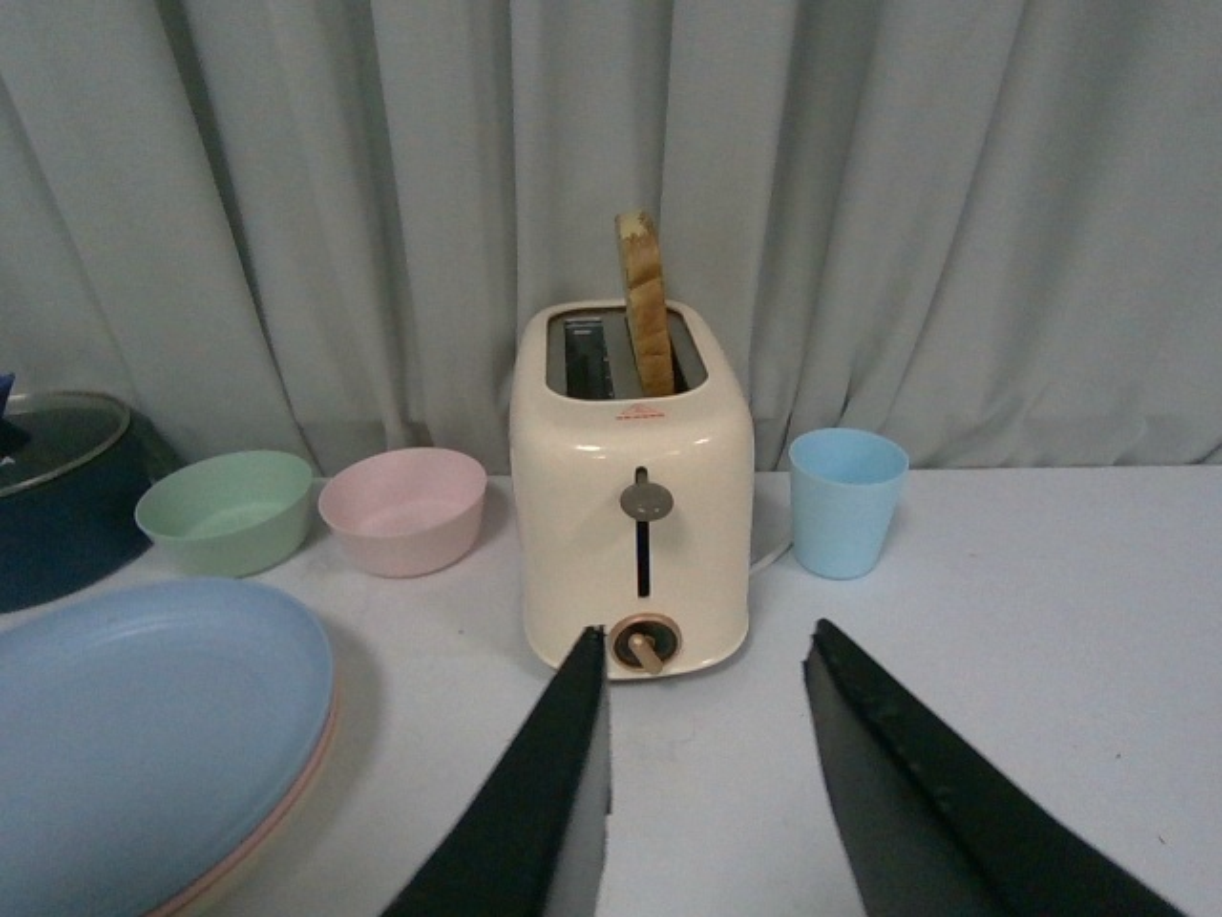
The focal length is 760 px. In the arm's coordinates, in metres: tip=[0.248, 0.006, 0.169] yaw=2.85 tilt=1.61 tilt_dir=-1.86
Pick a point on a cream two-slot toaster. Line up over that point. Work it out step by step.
Cream two-slot toaster: pixel (634, 486)
Spot straight below the gripper: below the picture
Error right in the picture ≈ -0.001 m
Error up in the picture ≈ 0.234 m
Picture right, in the arm's axes = (cos(yaw), sin(yaw)) = (cos(2.85), sin(2.85)) = (-0.958, 0.287)
Picture up, in the arm's axes = (-sin(yaw), cos(yaw)) = (-0.287, -0.958)
Move = error right * picture right + error up * picture up = -0.001 * (-0.958, 0.287) + 0.234 * (-0.287, -0.958) = (-0.066, -0.224) m
New position = tip + move = (0.248, 0.006) + (-0.066, -0.224) = (0.182, -0.218) m
Distance to move = sqrt((-0.066)^2 + (-0.224)^2) = 0.234 m
Already lined up (within 0.02 m)? 0.234 >= 0.02, so no
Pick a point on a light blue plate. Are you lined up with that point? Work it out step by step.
Light blue plate: pixel (167, 705)
Spot straight below the gripper: below the picture
Error right in the picture ≈ -0.271 m
Error up in the picture ≈ 0.238 m
Picture right, in the arm's axes = (cos(yaw), sin(yaw)) = (cos(2.85), sin(2.85)) = (-0.958, 0.287)
Picture up, in the arm's axes = (-sin(yaw), cos(yaw)) = (-0.287, -0.958)
Move = error right * picture right + error up * picture up = -0.271 * (-0.958, 0.287) + 0.238 * (-0.287, -0.958) = (0.191, -0.306) m
New position = tip + move = (0.248, 0.006) + (0.191, -0.306) = (0.439, -0.300) m
Distance to move = sqrt(0.191^2 + (-0.306)^2) = 0.361 m
Lined up (within 0.02 m)? 0.361 >= 0.02, so no
